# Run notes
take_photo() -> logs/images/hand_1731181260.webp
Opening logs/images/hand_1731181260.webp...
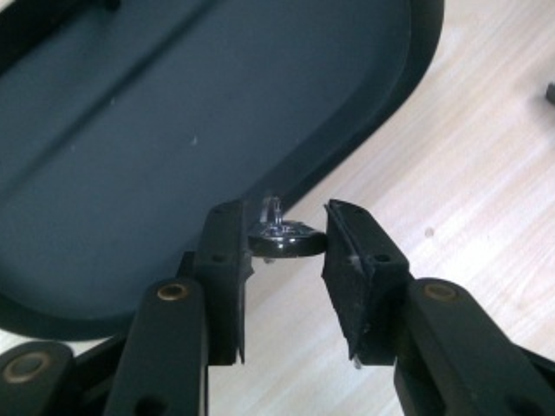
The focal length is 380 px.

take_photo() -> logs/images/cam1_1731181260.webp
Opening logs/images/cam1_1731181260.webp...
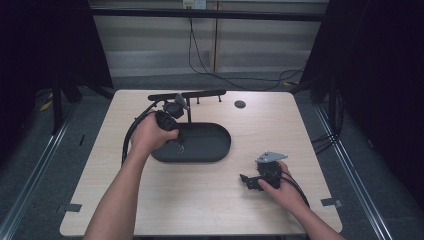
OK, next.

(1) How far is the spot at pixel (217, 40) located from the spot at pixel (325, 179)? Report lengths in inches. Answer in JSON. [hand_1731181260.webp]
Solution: {"result_in": 3.9}
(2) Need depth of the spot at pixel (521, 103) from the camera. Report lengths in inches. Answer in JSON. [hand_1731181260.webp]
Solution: {"result_in": 10.0}
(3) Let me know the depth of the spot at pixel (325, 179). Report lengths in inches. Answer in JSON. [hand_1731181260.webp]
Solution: {"result_in": 8.9}
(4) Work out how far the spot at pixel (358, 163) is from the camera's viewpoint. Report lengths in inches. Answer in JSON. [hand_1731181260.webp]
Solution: {"result_in": 9.1}
